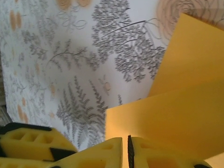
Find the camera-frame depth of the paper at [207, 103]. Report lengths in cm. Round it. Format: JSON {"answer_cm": 8}
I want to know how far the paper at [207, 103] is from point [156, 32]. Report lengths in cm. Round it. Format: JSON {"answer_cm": 6}
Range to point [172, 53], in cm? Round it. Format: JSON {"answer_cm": 11}
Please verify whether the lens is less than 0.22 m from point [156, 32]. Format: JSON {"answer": true}
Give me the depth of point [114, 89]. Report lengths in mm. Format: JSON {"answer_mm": 156}
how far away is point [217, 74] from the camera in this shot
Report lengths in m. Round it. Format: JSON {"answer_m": 0.09}
